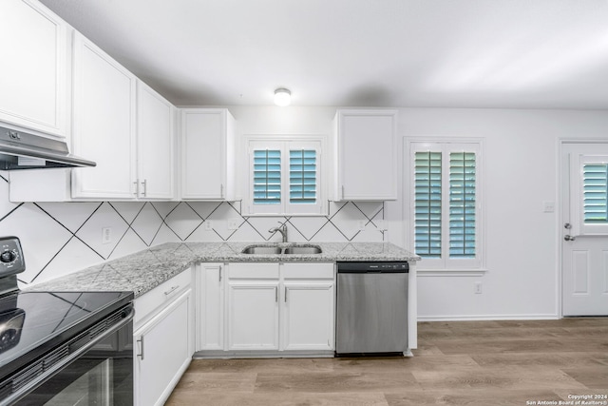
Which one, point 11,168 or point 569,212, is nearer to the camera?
point 11,168

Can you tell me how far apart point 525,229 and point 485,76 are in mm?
1848

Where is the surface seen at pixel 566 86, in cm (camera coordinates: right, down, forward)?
(242, -107, 252)

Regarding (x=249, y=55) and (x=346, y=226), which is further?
(x=346, y=226)

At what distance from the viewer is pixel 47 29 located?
1.22m

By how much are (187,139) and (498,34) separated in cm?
252

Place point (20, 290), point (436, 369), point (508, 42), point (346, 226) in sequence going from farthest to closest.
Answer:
point (346, 226) > point (436, 369) > point (508, 42) > point (20, 290)

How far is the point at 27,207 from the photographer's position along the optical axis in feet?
4.78

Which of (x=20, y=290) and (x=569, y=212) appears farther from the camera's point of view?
(x=569, y=212)

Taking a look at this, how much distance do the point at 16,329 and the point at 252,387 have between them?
1472mm

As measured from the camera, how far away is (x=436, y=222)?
3.05 meters

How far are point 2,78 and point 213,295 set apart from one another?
70.0 inches

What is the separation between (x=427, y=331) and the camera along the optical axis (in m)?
2.80

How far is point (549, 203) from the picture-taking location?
10.1 ft

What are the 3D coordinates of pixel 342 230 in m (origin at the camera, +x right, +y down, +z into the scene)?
(0.42, 0.30, 3.01)

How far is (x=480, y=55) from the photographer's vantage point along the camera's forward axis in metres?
2.00

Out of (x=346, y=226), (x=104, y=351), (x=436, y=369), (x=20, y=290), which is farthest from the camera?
(x=346, y=226)

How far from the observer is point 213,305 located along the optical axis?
2.26 m

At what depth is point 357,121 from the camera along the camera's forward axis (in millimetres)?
2611

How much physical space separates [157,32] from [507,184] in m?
3.61

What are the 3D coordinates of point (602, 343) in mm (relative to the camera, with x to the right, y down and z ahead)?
(2773, 1305, 2541)

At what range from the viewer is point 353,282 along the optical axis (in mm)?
2252

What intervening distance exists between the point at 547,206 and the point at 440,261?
1368mm
